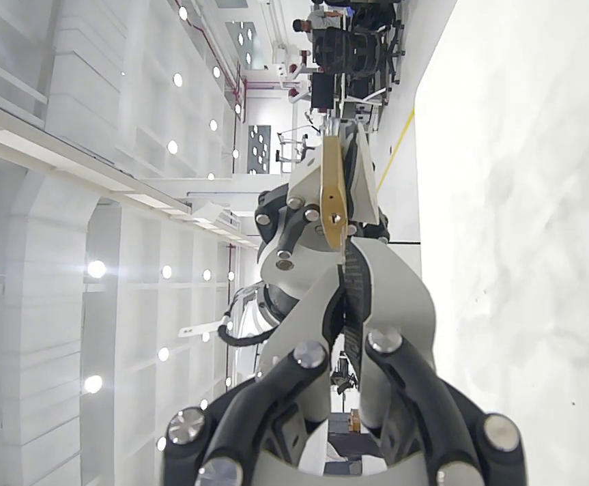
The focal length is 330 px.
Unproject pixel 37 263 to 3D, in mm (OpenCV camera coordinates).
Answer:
(-2494, 193, 3302)

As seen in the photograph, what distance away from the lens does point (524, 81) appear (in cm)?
24.6

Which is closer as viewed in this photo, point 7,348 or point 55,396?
point 7,348

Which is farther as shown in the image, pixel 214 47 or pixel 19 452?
pixel 214 47

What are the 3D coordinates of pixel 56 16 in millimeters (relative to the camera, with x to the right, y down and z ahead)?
(-2535, -2428, 3597)

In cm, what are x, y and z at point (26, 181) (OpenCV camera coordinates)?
(-258.5, -59.9, 330.5)

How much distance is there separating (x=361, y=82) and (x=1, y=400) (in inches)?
218.45

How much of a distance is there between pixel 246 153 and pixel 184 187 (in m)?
1.668

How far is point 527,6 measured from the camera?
23.8 cm

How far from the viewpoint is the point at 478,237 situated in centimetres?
33.0

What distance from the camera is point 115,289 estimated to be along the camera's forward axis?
430.0cm

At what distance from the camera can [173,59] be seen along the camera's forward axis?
211.56 inches

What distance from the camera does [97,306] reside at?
409.1cm

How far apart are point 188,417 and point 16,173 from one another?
4177mm

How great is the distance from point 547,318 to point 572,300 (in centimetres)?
3.1

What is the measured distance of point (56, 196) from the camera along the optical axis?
3502 mm

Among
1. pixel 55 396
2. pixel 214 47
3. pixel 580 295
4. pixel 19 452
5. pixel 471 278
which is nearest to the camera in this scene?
pixel 580 295

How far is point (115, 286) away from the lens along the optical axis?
430.0cm

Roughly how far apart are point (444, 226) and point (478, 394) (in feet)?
0.709

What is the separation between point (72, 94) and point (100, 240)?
164.5cm

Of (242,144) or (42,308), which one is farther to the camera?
(242,144)

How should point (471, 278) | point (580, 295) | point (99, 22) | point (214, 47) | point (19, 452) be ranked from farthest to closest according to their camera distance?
point (214, 47), point (99, 22), point (19, 452), point (471, 278), point (580, 295)

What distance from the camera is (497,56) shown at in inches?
11.29
